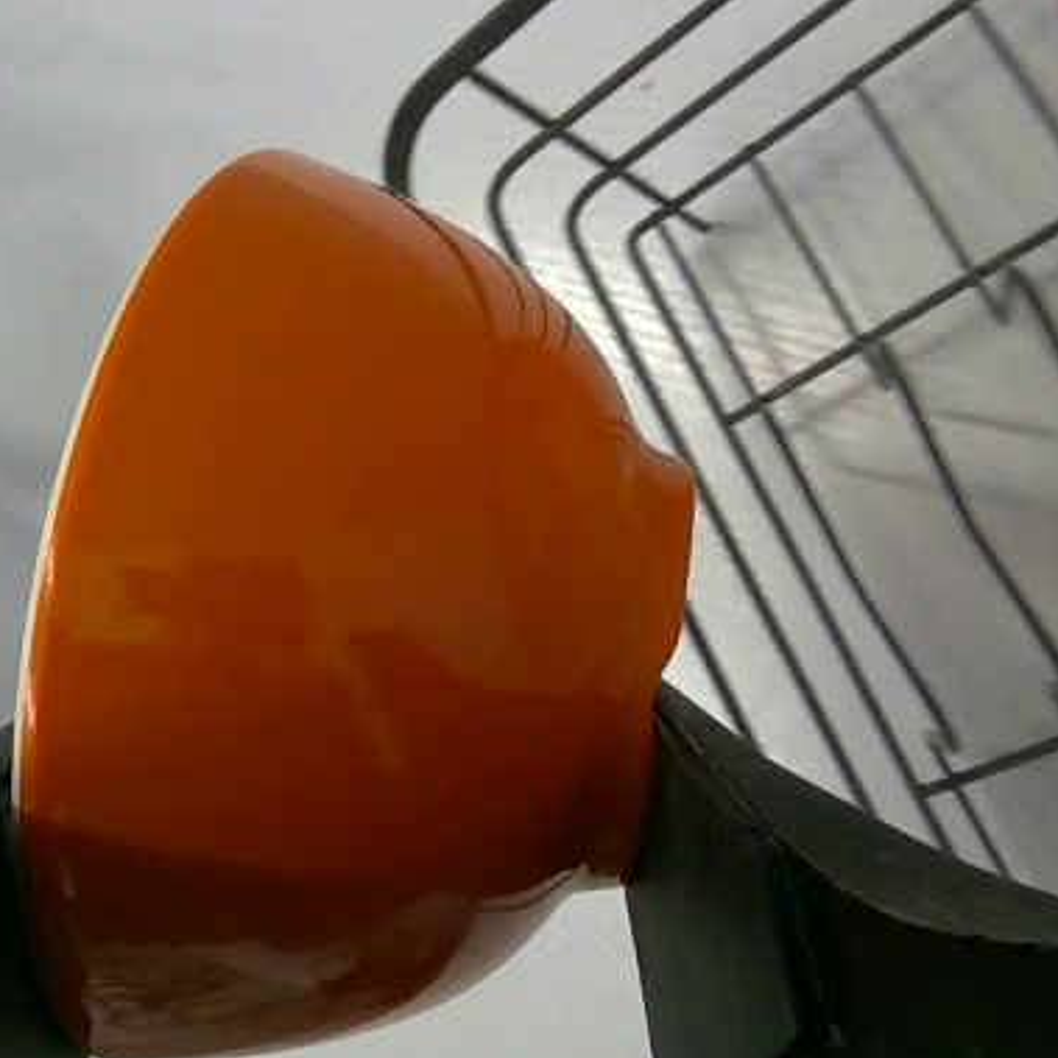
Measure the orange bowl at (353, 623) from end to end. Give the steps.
Physical size ≈ 9.0 cm
Edges: (280, 1046), (424, 215)
Size in pixels = sqrt((424 - 280)^2 + (1046 - 215)^2) = 843 px
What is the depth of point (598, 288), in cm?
33.8
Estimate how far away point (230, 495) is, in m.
0.096
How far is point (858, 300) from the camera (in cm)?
30.1
